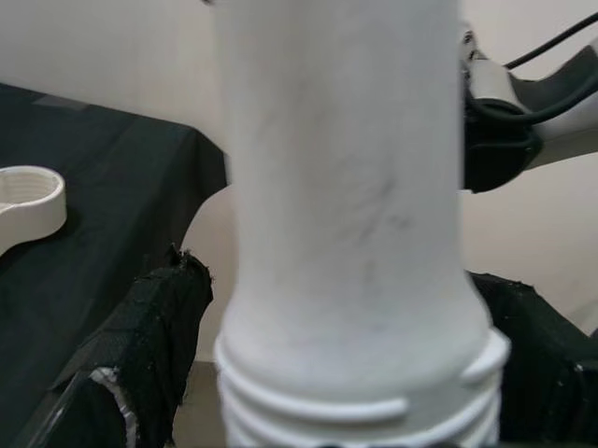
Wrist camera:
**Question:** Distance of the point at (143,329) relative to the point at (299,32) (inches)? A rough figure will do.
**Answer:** 2 in

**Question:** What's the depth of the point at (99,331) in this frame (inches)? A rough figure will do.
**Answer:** 3 in

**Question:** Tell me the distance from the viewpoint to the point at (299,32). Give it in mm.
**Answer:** 55 mm

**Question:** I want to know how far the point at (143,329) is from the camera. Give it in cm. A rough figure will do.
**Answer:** 7 cm

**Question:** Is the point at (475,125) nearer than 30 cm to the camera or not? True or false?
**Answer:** true

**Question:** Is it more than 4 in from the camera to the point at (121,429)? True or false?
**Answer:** false

